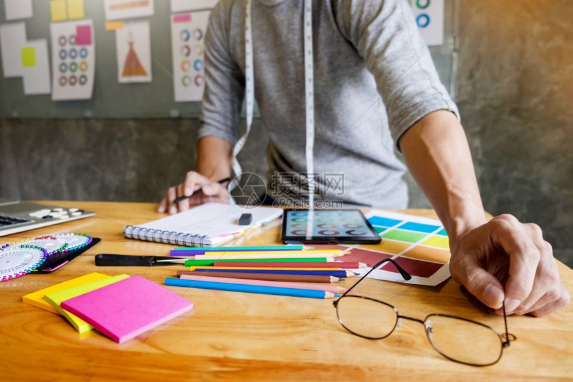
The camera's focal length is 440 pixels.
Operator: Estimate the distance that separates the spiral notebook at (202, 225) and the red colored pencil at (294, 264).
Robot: 20.4 centimeters
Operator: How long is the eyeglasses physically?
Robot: 14.3 centimeters
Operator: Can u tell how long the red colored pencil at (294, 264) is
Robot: 15.3 centimeters
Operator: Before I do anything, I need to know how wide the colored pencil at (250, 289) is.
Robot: 0.6 centimeters
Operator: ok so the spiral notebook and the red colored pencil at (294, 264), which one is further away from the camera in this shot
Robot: The spiral notebook
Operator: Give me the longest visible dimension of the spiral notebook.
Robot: 21.5 centimeters
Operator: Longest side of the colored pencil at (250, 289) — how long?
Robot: 16.0 centimeters
